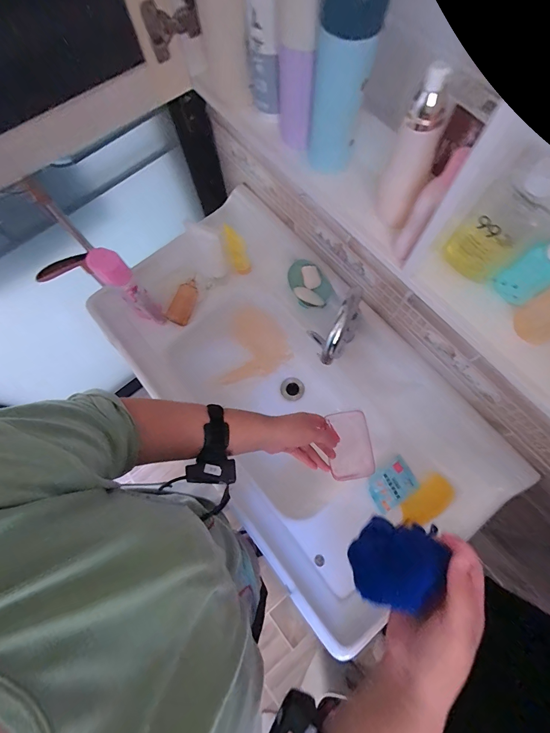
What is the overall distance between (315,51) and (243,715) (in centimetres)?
59.7

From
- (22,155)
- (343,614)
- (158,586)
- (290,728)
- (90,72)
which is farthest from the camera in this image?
(343,614)

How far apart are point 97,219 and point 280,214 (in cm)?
42.2

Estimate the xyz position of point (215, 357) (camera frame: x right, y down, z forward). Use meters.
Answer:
(-0.151, -0.023, 0.834)

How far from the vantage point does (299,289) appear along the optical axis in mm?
702

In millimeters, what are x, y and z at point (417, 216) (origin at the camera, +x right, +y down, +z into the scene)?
(146, -154, 338)

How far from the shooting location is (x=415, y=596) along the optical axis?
308 mm

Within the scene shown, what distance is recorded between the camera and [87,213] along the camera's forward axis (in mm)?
731

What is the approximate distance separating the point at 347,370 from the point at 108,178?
2.230 feet

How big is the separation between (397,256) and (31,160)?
0.529 metres

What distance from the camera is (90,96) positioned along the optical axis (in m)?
0.416

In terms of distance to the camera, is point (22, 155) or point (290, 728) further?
point (22, 155)

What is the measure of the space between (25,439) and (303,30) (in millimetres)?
453

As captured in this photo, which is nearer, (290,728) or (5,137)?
(290,728)

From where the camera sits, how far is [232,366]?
2.781ft

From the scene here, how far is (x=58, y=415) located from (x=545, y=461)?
726mm

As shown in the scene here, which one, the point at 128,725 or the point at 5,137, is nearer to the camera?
the point at 128,725

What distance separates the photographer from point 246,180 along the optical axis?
0.774 meters

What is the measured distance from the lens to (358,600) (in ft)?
2.010

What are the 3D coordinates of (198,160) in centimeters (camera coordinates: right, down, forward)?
(-18.4, -49.4, 78.8)

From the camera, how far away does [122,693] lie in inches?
8.25

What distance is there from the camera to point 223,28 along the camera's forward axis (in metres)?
0.389

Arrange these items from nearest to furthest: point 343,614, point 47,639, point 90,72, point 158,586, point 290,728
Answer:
point 47,639, point 158,586, point 290,728, point 90,72, point 343,614
